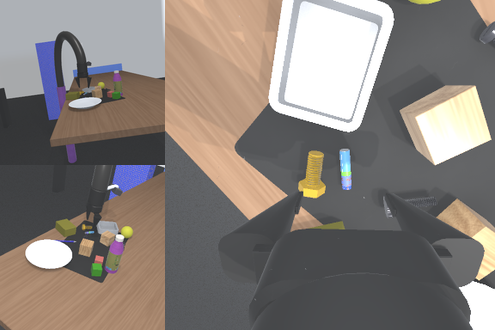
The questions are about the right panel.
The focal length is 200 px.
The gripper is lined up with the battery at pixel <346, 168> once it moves 0.3 centimetres right and 1.0 centimetres up.
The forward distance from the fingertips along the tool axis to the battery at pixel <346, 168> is 3.9 centimetres.
